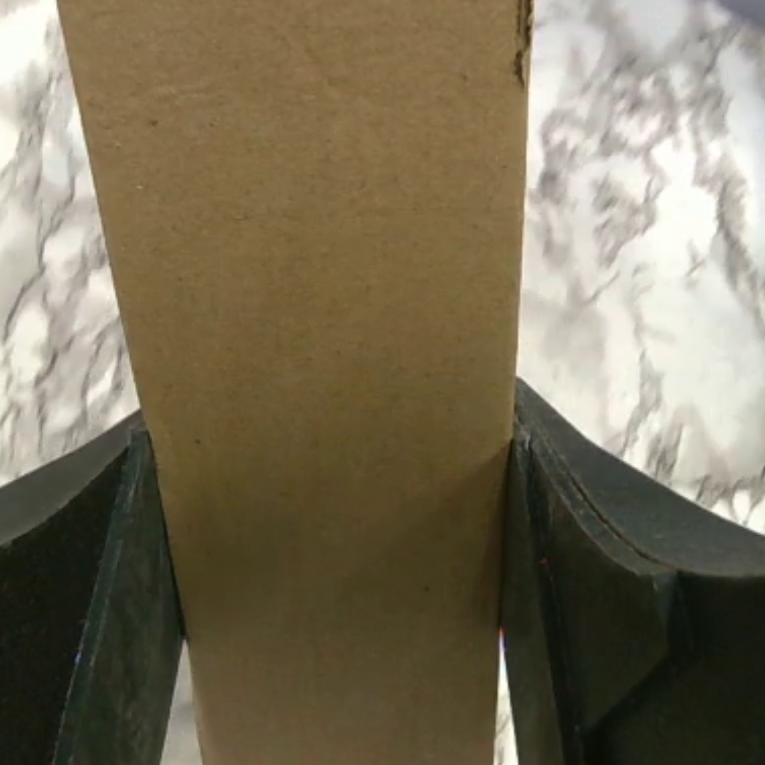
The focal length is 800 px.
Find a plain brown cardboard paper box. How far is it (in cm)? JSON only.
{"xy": [296, 33], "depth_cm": 8.3}
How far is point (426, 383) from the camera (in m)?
0.10
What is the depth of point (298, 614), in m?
0.12
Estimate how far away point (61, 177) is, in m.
0.35
